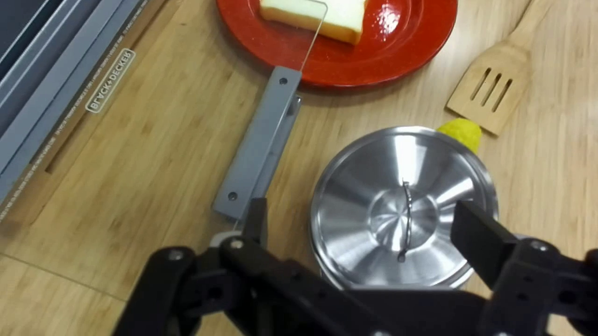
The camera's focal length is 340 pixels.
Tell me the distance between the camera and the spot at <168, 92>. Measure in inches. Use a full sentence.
The scene depth at the spot at <168, 92> is 13.5 inches.
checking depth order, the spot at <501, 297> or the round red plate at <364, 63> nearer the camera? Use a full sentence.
Of the spot at <501, 297> and the round red plate at <364, 63>, the one in front from the camera's view is the spot at <501, 297>.
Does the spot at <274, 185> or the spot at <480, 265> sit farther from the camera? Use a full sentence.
Measured from the camera, the farther of the spot at <274, 185> and the spot at <480, 265> is the spot at <274, 185>.
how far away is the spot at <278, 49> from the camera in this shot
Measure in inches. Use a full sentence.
From the viewpoint of this photo, the spot at <278, 49> is 13.3 inches away.
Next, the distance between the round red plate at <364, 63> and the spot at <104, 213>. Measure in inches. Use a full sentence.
The Euclidean distance from the round red plate at <364, 63> to the spot at <104, 213> measures 11.0 inches.
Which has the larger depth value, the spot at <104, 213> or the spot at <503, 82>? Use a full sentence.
Of the pair the spot at <104, 213> and the spot at <503, 82>, the one farther out is the spot at <503, 82>.
